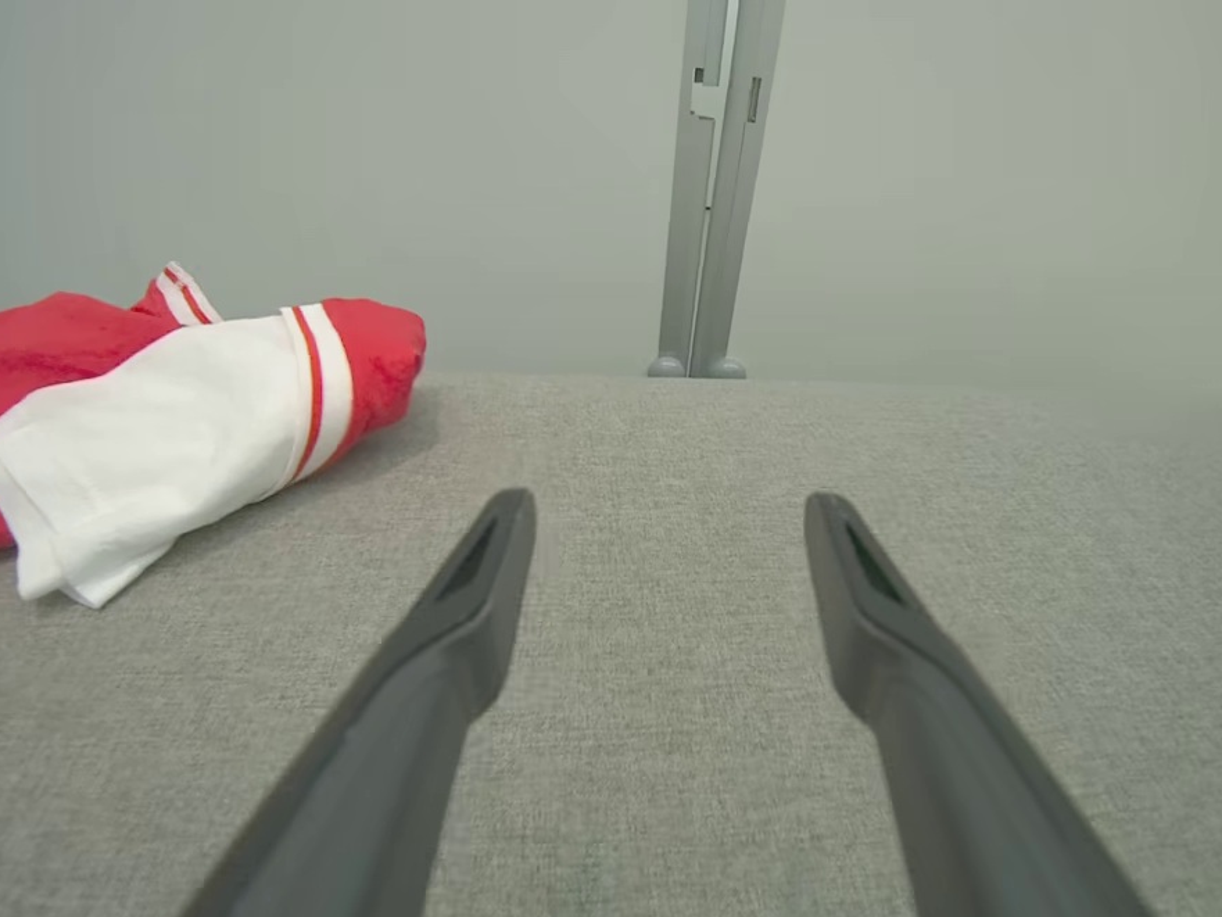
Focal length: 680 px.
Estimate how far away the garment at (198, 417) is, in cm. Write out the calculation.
True span ≈ 15.7 cm
Opposite edges: (13, 532), (381, 305)
Span in pixels = √((381 − 13)² + (532 − 305)²) = 432 px
Distance from the camera = focal length × true span ÷ span in pixels = 680 × 15.7 ÷ 432 = 24.7 cm
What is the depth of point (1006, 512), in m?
0.288
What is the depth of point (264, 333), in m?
0.273
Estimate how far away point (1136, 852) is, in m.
0.171
